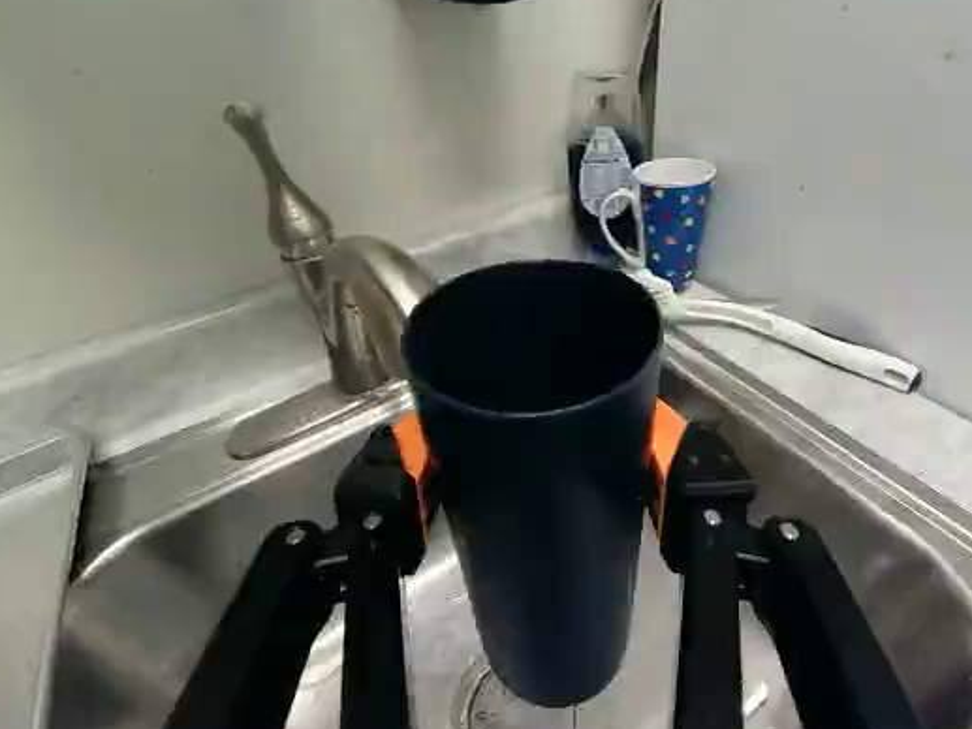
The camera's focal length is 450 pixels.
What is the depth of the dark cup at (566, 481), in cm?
17.8
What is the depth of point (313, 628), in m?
0.116
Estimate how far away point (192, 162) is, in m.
0.383
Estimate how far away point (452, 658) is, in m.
0.443
